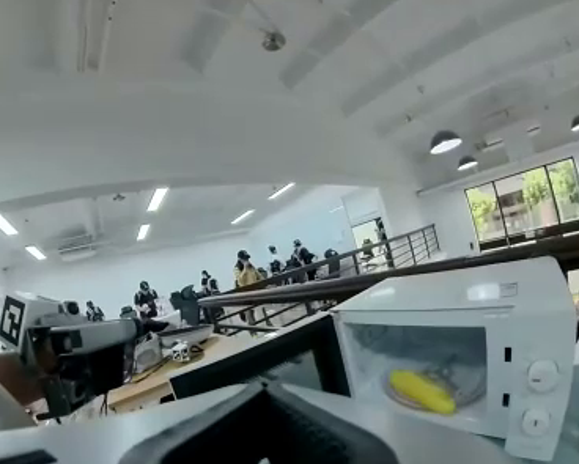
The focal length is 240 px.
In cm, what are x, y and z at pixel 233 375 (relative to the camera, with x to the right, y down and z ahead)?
(-10.0, 26.1, 37.9)

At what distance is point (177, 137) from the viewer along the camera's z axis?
220.2cm

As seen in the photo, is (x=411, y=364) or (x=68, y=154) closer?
(x=411, y=364)

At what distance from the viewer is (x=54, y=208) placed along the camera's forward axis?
10.637 ft

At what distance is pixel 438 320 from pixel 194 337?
143.7cm

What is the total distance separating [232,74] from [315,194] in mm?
3518

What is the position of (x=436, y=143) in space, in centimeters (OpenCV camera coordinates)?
(213.8, -131.2, 316.4)

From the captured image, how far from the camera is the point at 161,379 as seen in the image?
0.90 m

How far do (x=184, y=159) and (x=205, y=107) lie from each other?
816 mm

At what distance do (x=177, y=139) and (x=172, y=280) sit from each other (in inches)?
163.22

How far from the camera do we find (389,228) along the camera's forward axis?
4.83 meters

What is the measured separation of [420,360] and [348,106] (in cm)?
449.3

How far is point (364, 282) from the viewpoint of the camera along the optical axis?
2.538ft

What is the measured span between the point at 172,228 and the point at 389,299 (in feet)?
19.39

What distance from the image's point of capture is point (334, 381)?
462 mm

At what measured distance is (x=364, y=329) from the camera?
0.56 m

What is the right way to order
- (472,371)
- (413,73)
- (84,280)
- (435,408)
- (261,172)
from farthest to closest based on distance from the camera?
1. (84,280)
2. (413,73)
3. (261,172)
4. (472,371)
5. (435,408)

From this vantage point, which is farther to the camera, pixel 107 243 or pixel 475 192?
pixel 475 192

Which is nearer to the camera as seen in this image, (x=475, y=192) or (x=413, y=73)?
(x=413, y=73)

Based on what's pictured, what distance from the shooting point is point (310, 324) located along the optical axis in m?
0.46

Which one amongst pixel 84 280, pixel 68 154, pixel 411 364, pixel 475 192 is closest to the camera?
pixel 411 364

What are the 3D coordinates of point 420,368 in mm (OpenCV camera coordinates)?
(317, 313, 473)

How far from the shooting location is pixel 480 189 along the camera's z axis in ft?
18.29
